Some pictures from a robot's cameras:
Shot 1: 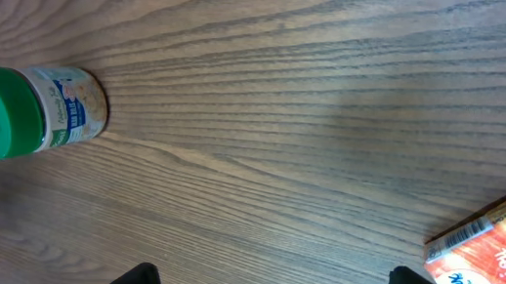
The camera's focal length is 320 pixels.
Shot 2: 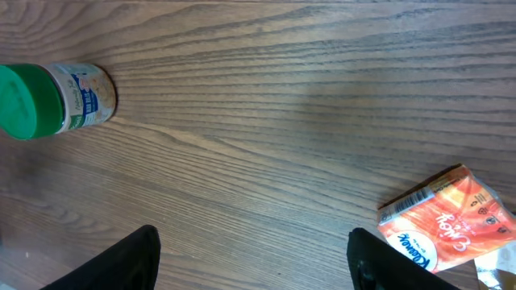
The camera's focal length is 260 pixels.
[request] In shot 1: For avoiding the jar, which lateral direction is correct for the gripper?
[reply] right
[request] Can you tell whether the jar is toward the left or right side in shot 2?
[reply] left
